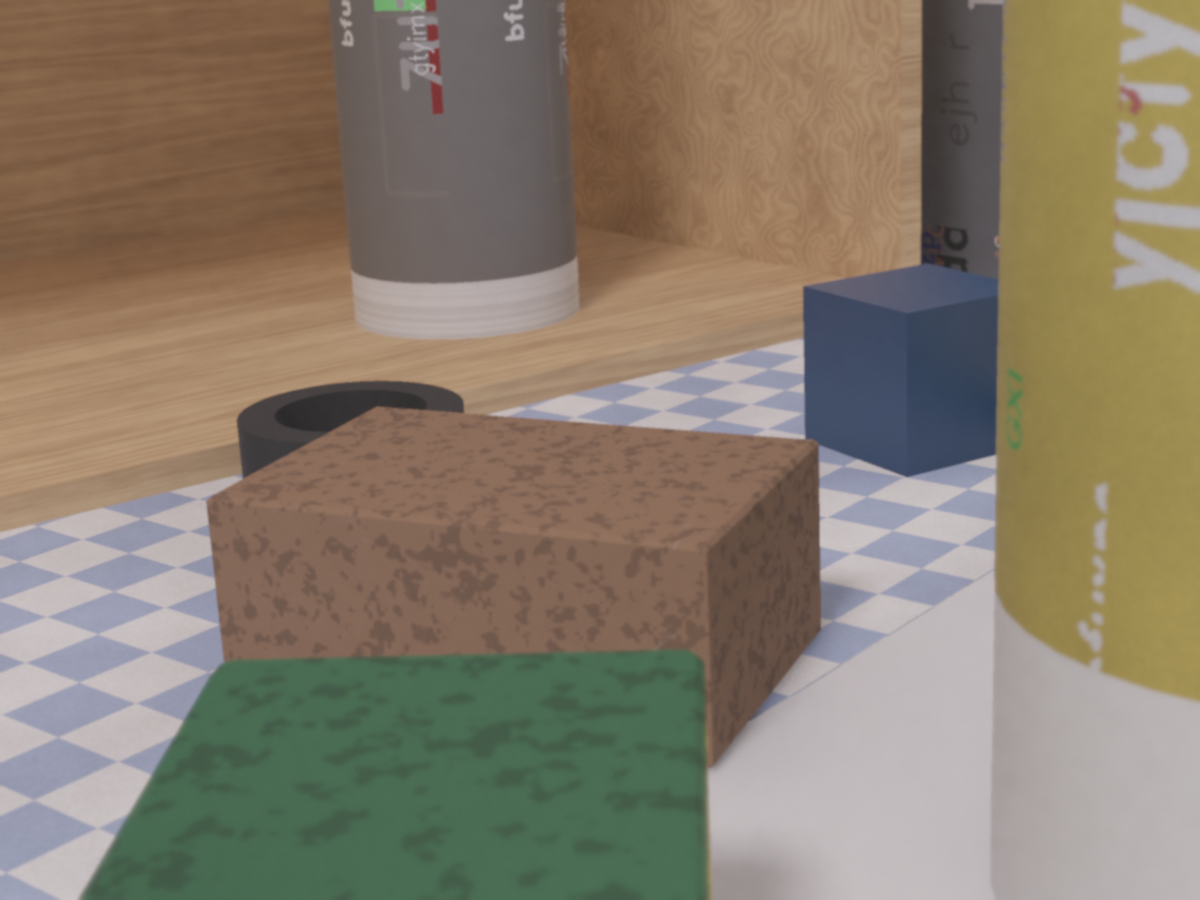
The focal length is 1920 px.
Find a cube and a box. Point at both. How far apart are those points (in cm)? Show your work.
Cube: at (903, 367), depth ≈ 39.7 cm
Box: at (528, 547), depth ≈ 27.9 cm
Offset across the image ≈ 8.0 cm
Depth offset = 39.7 − 27.9 = 11.8 cm
Straight-line distance = √(offset across the image² + depth offset²) = √(8.0² + 11.8²) = 14.3 cm
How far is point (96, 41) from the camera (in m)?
0.649
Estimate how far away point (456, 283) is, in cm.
50.4
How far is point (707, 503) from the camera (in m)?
0.285
